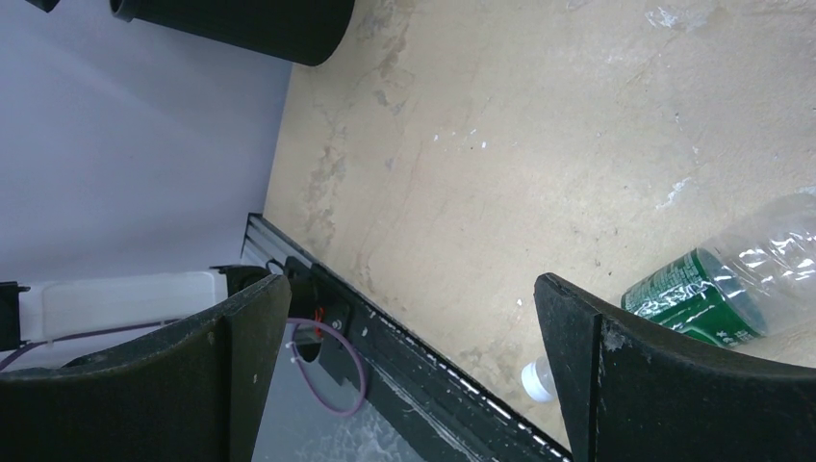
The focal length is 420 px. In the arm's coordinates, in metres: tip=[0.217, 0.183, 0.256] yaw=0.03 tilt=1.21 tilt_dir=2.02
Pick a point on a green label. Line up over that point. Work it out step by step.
Green label: at (675, 297)
Going straight down, the gripper lands at: (629, 283)
Gap right in the image ~ 0.034 m
Gap up in the image ~ -0.010 m
Image right, in the arm's axes = (cos(yaw), sin(yaw)) = (cos(0.03), sin(0.03)) = (1.000, 0.030)
Image up, in the arm's axes = (-sin(yaw), cos(yaw)) = (-0.030, 1.000)
Move = gap right * image right + gap up * image up = 0.034 * (1.000, 0.030) + (-0.010) * (-0.030, 1.000) = (0.034, -0.009) m
Target = tip + move = (0.217, 0.183) + (0.034, -0.009) = (0.251, 0.174) m
Length of the move = sqrt(0.034**2 + (-0.009)**2) = 0.035 m
Lined up before moving (within 0.02 m)? 0.035 >= 0.02, so no
